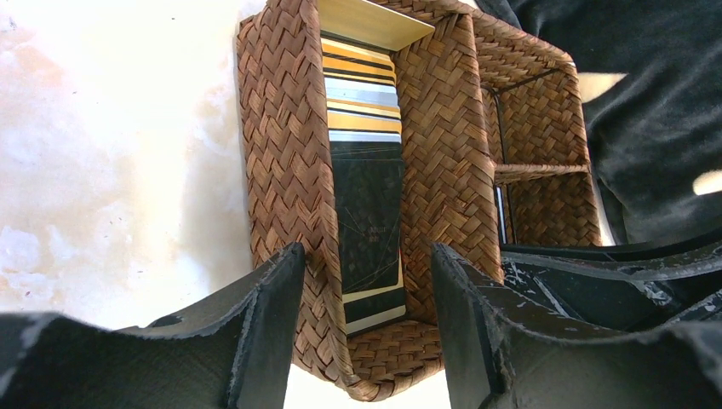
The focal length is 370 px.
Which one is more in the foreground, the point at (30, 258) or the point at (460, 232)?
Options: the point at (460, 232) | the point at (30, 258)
the point at (30, 258)
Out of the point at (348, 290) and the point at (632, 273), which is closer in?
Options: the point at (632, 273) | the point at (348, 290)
the point at (632, 273)
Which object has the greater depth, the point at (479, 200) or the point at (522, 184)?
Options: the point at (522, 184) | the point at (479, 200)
the point at (522, 184)
